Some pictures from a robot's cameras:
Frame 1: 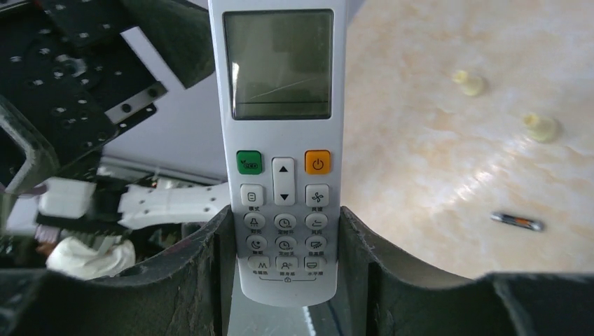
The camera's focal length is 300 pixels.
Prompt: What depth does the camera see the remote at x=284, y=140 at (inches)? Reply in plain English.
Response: The picture puts the remote at x=284, y=140 at a depth of 4.4 inches.

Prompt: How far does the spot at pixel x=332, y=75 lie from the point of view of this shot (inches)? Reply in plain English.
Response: Seen from the camera, the spot at pixel x=332, y=75 lies at a depth of 4.1 inches.

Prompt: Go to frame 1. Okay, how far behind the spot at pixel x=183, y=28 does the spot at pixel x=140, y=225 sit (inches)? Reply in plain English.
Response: How much farther the spot at pixel x=140, y=225 is than the spot at pixel x=183, y=28 from the camera: 13.6 inches.

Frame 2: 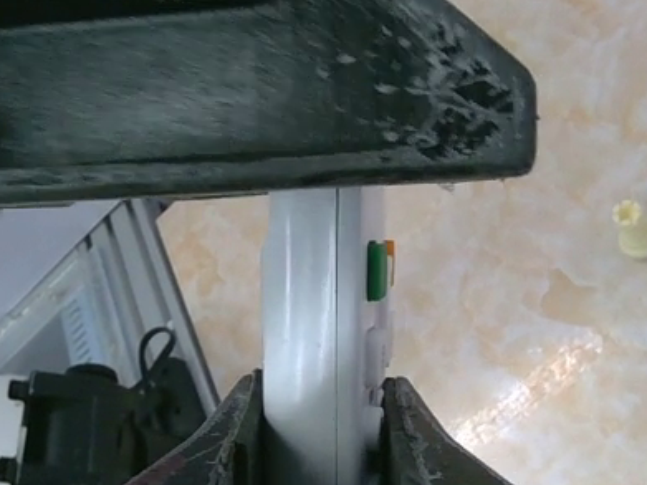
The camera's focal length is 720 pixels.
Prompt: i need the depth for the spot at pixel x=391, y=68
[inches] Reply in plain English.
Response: The camera sees the spot at pixel x=391, y=68 at a depth of 3.4 inches.

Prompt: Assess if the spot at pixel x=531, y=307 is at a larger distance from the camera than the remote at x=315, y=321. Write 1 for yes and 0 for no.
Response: 1

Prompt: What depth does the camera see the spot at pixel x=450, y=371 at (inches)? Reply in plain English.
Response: The spot at pixel x=450, y=371 has a depth from the camera of 17.1 inches.

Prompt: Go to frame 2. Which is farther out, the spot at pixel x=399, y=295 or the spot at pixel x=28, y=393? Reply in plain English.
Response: Out of the spot at pixel x=399, y=295 and the spot at pixel x=28, y=393, the one further from the camera is the spot at pixel x=399, y=295.

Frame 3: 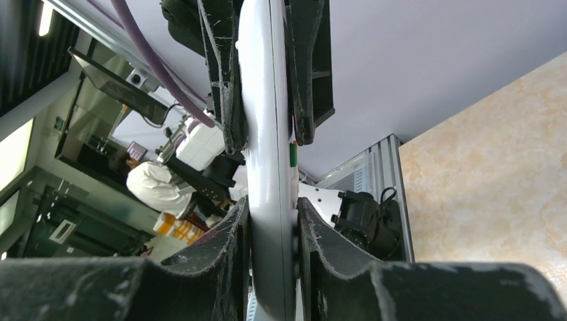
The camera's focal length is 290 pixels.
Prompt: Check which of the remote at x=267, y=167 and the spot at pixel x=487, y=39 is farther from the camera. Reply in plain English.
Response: Between the remote at x=267, y=167 and the spot at pixel x=487, y=39, the more distant from the lens is the spot at pixel x=487, y=39.

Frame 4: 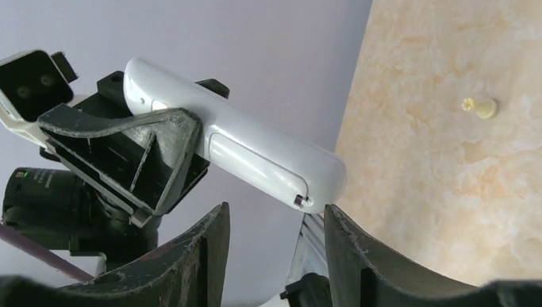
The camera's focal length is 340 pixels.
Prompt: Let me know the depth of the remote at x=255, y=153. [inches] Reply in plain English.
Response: Judging by eye, the remote at x=255, y=153 is 7.1 inches from the camera.

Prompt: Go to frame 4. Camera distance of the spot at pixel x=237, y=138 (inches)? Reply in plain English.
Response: The distance between the lens and the spot at pixel x=237, y=138 is 7.2 inches.

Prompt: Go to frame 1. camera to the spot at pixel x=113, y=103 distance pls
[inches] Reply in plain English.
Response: The camera sees the spot at pixel x=113, y=103 at a depth of 7.4 inches.

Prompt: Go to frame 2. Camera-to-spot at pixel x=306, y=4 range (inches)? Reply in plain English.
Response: Seen from the camera, the spot at pixel x=306, y=4 lies at a depth of 3.4 inches.

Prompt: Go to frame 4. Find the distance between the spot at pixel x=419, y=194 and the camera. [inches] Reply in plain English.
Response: The picture puts the spot at pixel x=419, y=194 at a depth of 19.1 inches.

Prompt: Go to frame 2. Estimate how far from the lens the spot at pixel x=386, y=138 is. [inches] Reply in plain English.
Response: The depth of the spot at pixel x=386, y=138 is 3.4 inches.

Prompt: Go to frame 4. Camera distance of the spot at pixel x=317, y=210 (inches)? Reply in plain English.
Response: The spot at pixel x=317, y=210 appears at a camera distance of 7.2 inches.

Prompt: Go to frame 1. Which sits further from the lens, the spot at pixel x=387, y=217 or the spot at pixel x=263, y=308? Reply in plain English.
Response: In terms of distance to the camera, between the spot at pixel x=263, y=308 and the spot at pixel x=387, y=217 the larger belongs to the spot at pixel x=263, y=308.

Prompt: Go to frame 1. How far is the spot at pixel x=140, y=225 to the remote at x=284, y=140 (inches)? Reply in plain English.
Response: The estimated distance from the remote at x=284, y=140 to the spot at pixel x=140, y=225 is 18.8 inches.

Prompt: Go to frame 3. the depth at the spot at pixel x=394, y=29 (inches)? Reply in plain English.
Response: The distance between the lens and the spot at pixel x=394, y=29 is 22.3 inches.

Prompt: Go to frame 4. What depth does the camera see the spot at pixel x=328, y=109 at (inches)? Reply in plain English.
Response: The camera is separated from the spot at pixel x=328, y=109 by 29.5 inches.

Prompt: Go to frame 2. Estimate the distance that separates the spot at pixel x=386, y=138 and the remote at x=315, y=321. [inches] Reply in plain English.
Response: The vector from the spot at pixel x=386, y=138 to the remote at x=315, y=321 has a length of 1.4 inches.

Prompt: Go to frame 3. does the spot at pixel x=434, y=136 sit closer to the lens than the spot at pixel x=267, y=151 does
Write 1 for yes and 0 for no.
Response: 0

